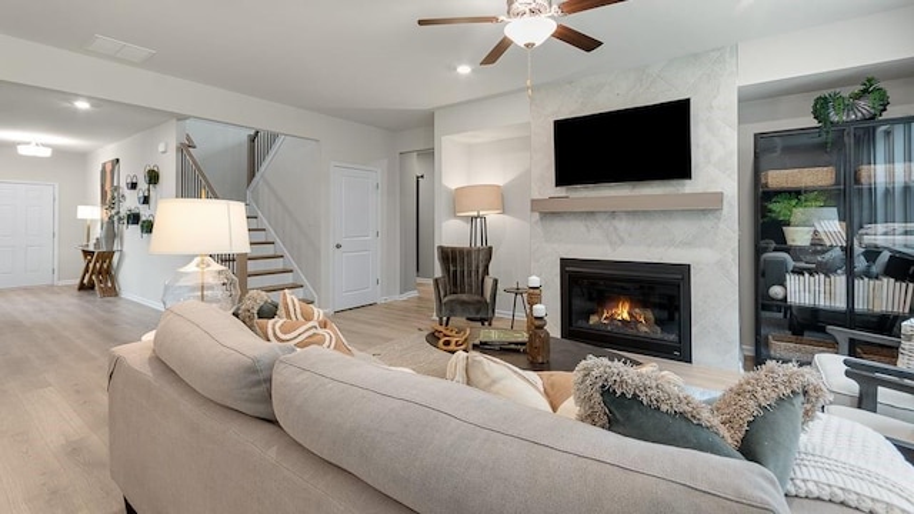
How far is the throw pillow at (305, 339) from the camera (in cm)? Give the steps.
Edge pixels: (256, 327), (345, 339)
Physical size ≈ 32.0 cm
Apparent size = √((345 - 256)² + (339 - 327)²) = 90 px
Focal length ≈ 430 px
Distance = focal length · physical size / apparent size = 430 · 32.0 / 90 = 152.9 cm
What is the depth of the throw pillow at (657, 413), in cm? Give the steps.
Edge pixels: (577, 418), (742, 456)
Physical size ≈ 28.4 cm
Apparent size = √((742 - 577)² + (456 - 418)²) = 169 px
Distance = focal length · physical size / apparent size = 430 · 28.4 / 169 = 72.3 cm
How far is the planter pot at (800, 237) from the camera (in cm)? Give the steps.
Edge pixels: (783, 233), (813, 234)
Physical size ≈ 21.8 cm
Apparent size = √((813 - 783)² + (234 - 233)²) = 30 px
Distance = focal length · physical size / apparent size = 430 · 21.8 / 30 = 312.5 cm
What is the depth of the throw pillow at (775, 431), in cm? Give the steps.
Edge pixels: (813, 369), (743, 456)
Physical size ≈ 19.9 cm
Apparent size = √((813 - 743)² + (456 - 369)²) = 112 px
Distance = focal length · physical size / apparent size = 430 · 19.9 / 112 = 76.4 cm
